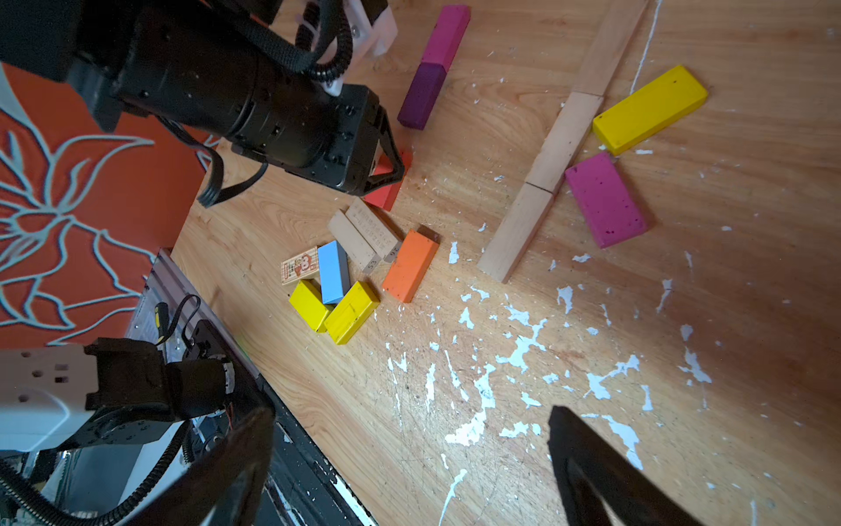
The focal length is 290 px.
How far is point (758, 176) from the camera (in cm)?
18.5
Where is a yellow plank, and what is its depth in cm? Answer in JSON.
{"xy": [305, 298], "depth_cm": 33.0}
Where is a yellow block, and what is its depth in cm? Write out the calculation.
Pixel: (673, 95)
Edges: (637, 91), (661, 129)
Apparent size = √((661 − 637)² + (129 − 91)²) = 45 px
Actual size ≈ 3.1 cm
Depth = focal length × actual size ÷ apparent size = 290 × 3.1 ÷ 45 = 20.0 cm
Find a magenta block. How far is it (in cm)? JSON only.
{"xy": [445, 39], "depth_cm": 30.6}
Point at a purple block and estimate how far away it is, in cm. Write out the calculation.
Pixel: (609, 209)
Edges: (586, 160), (624, 240)
Apparent size = √((624 − 586)² + (240 − 160)²) = 89 px
Actual size ≈ 6.1 cm
Depth = focal length × actual size ÷ apparent size = 290 × 6.1 ÷ 89 = 19.9 cm
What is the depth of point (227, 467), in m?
0.07
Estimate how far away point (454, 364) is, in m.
0.25
